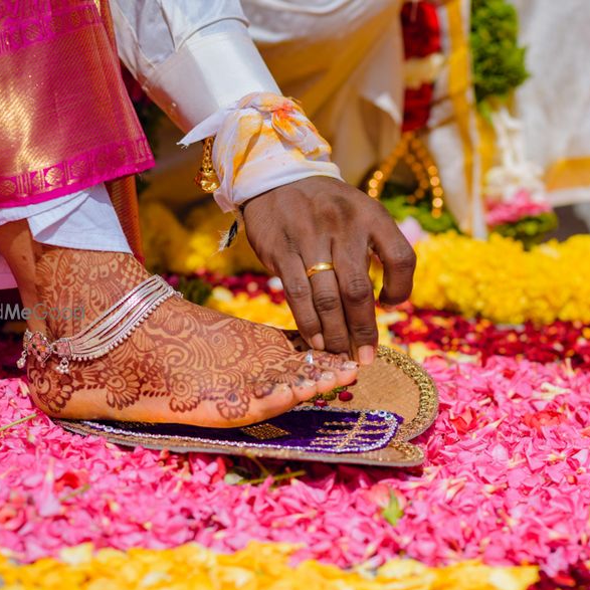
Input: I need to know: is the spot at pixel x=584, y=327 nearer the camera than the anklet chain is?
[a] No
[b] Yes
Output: a
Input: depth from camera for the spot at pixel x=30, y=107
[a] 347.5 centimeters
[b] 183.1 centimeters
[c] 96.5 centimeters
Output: c
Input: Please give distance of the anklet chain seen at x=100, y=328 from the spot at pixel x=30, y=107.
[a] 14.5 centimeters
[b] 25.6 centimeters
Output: a
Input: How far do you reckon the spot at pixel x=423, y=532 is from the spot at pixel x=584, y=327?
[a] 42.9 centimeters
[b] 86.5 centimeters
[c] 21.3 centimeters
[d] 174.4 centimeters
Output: a
